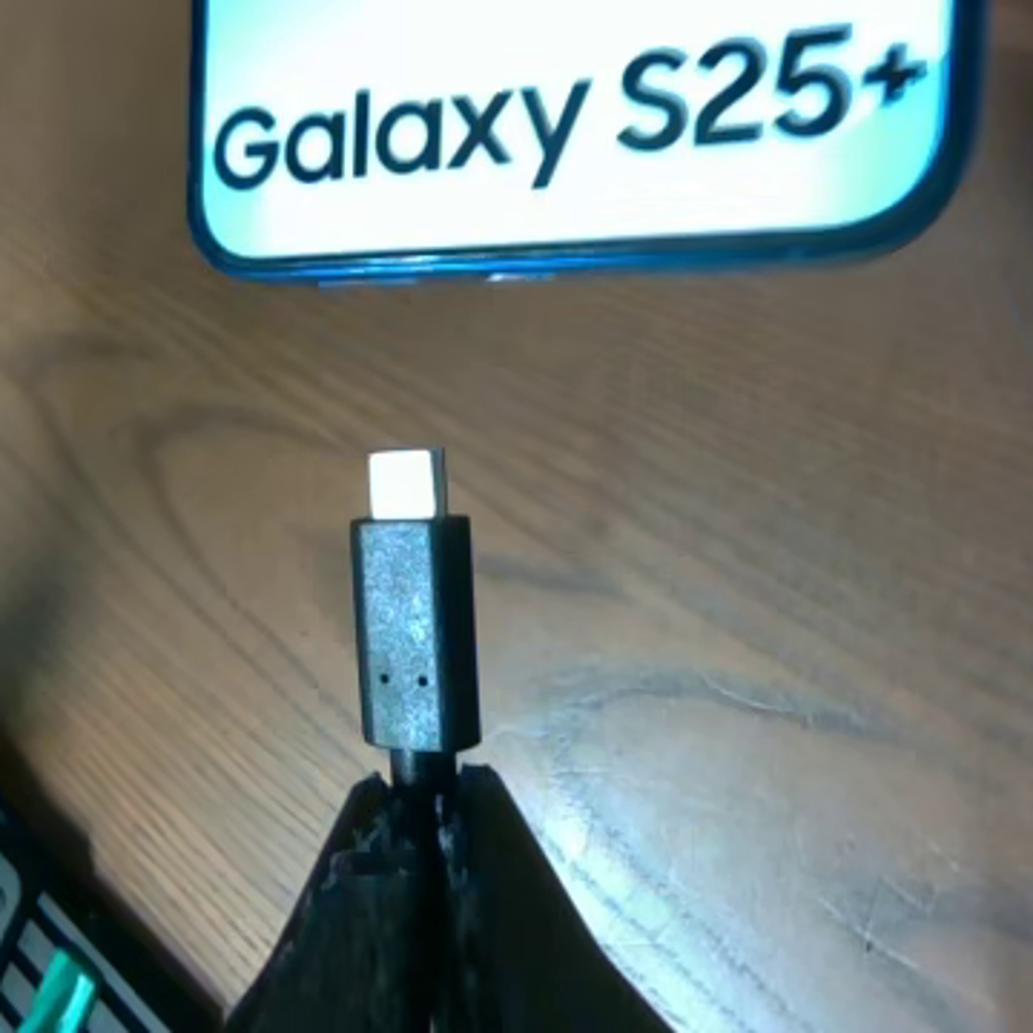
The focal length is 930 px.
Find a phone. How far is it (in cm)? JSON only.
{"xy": [489, 139], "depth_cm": 7.9}
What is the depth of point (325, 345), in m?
0.349
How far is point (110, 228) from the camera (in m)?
0.418
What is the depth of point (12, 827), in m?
0.386
